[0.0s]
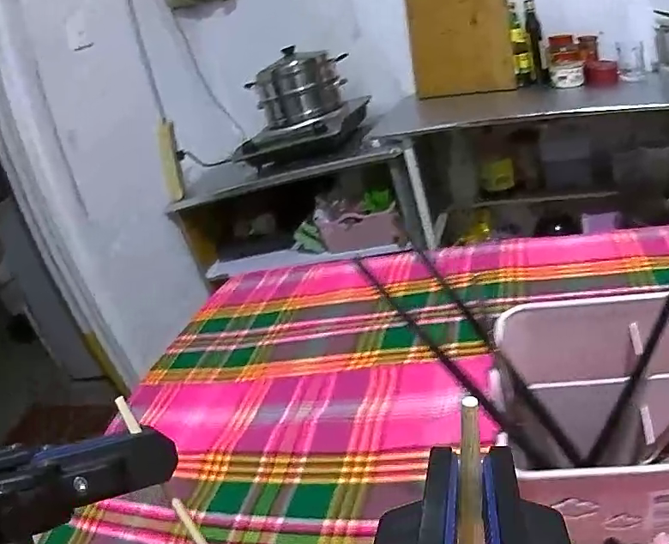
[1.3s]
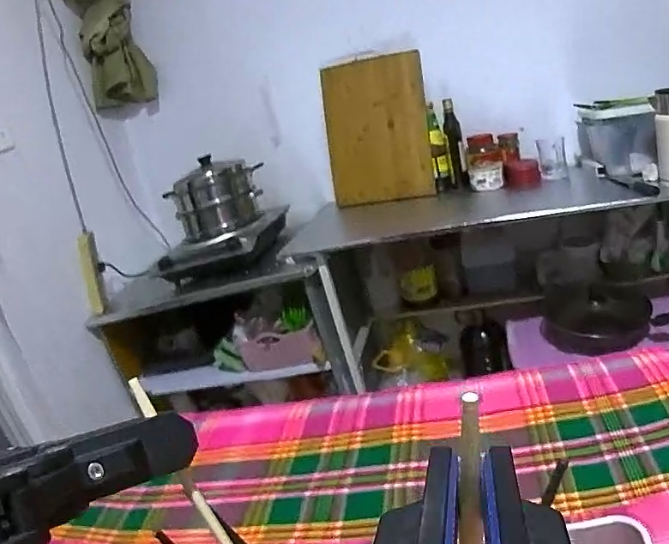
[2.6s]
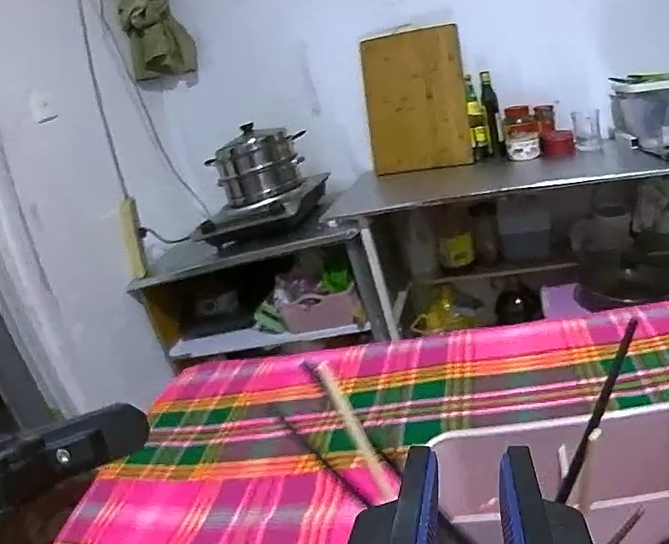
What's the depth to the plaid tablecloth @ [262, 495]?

Roughly 47.9 cm

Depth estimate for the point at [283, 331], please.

Roughly 149.3 cm

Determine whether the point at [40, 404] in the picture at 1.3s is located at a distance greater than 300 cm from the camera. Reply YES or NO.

NO

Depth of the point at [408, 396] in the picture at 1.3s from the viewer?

Roughly 60.6 cm

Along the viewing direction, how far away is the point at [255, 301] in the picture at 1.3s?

Roughly 144.7 cm

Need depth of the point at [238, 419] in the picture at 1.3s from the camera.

Roughly 67.0 cm

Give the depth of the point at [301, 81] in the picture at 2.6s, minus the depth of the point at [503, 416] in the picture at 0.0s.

144.8 cm

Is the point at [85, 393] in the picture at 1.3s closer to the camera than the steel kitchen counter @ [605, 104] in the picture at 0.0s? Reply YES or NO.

NO

